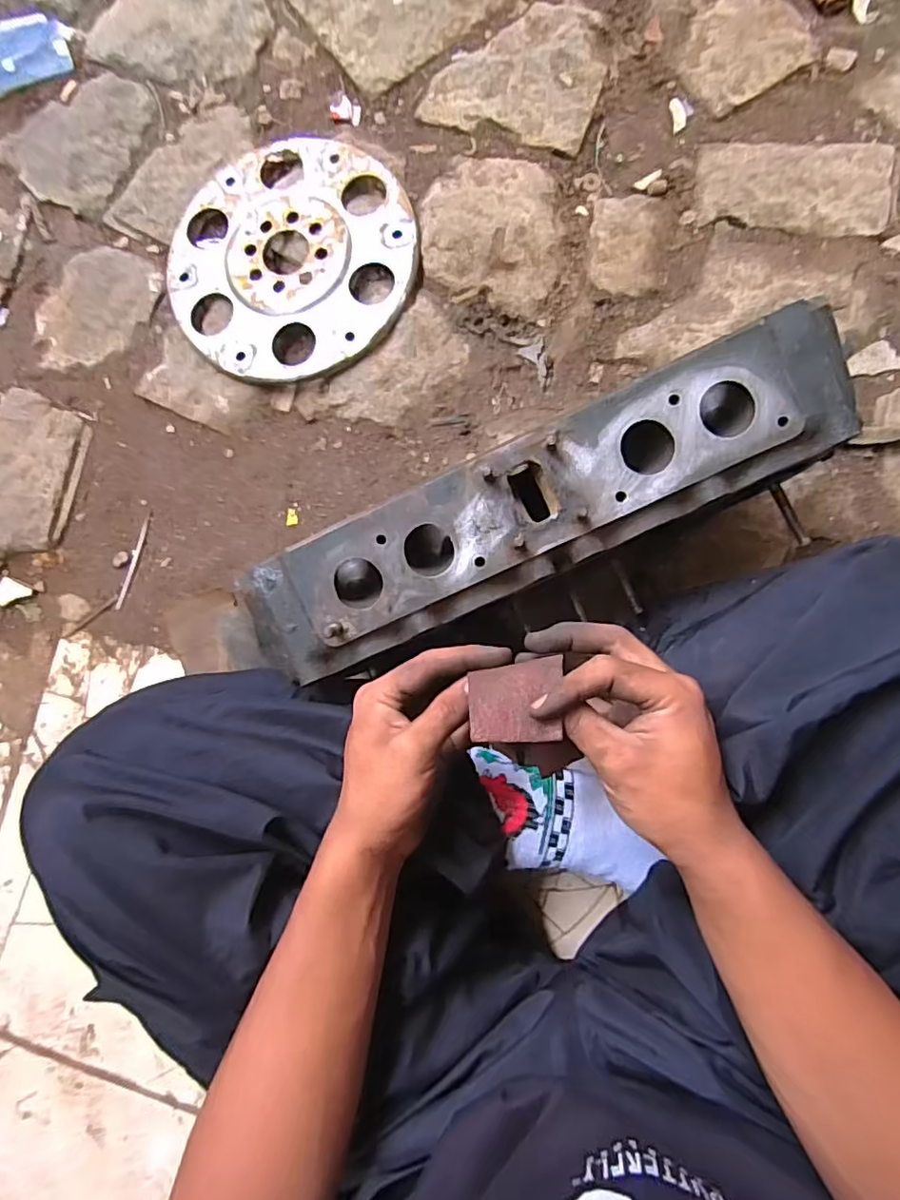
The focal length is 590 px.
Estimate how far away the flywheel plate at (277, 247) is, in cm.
61.4
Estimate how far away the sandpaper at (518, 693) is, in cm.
33.9
